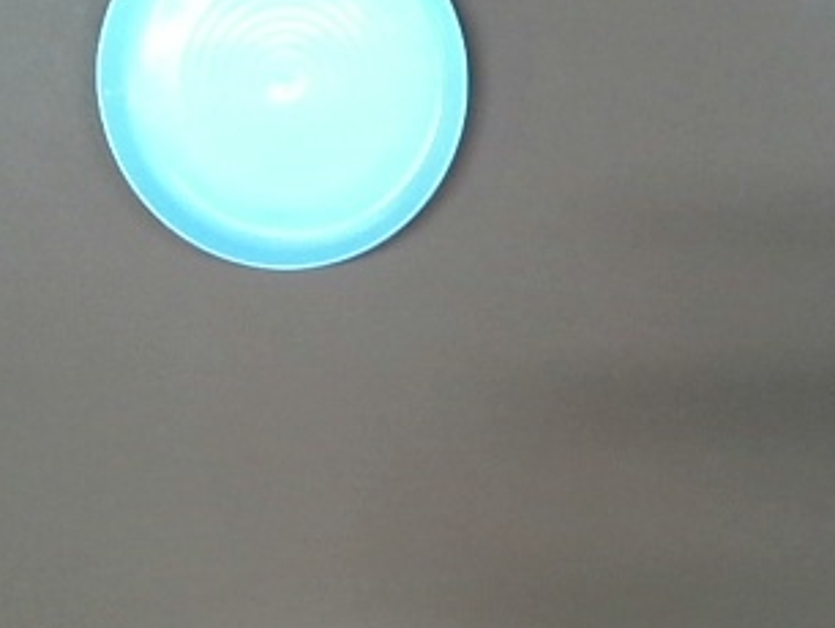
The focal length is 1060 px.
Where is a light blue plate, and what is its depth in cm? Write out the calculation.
Pixel: (279, 64)
Edges: (96, 79), (465, 79)
Apparent span = 465 - 96 = 369 px
Physical span ~ 18.5 cm
Depth = focal length * physical span / apparent span = 1060 * 18.5 / 369 = 53.1 cm
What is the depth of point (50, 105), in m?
0.55
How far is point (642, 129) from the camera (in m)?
0.54
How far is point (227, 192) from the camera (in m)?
0.55
